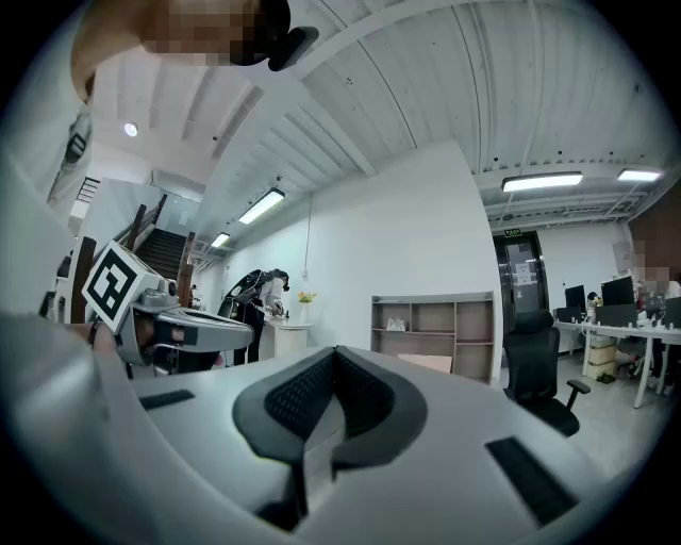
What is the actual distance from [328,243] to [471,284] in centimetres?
150.8

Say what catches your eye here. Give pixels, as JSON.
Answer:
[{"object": "black office chair", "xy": [537, 373]}]

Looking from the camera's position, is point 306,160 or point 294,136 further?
point 306,160

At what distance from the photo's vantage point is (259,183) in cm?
210.2

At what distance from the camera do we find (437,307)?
1.079 meters

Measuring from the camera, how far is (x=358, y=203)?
1.753 meters

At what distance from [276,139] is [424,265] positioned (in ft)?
6.568

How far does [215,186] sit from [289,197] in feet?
3.771

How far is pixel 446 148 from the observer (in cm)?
120.0

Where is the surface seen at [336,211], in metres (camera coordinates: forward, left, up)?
(1.934, 0.039, 0.744)

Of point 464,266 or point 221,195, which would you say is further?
point 221,195

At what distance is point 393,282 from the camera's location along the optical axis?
1343 millimetres

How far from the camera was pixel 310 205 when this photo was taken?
230.4 centimetres

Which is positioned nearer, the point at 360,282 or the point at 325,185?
the point at 360,282

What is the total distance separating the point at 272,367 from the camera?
72 mm

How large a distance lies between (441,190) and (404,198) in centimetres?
34.4

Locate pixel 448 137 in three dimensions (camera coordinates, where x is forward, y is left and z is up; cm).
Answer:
(119.2, -113.0, 138.5)

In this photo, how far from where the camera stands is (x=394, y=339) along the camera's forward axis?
1.227m
